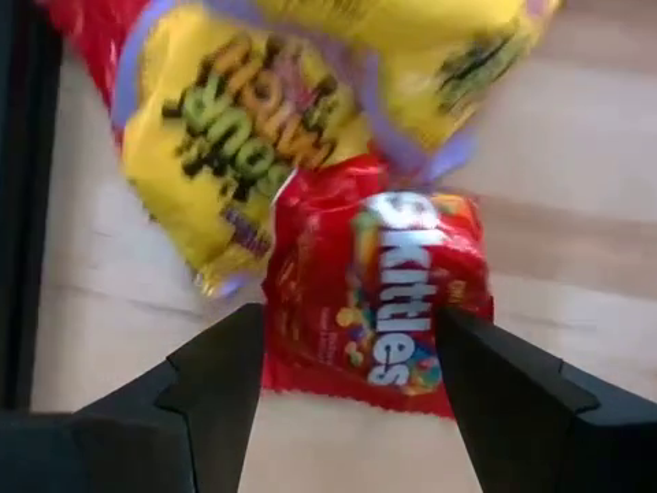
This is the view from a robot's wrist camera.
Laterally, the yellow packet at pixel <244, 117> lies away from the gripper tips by 26 millimeters to the left.
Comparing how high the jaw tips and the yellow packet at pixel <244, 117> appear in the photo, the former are lower.
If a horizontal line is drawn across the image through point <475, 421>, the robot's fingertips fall above it.
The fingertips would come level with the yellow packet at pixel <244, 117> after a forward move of 5 millimeters.
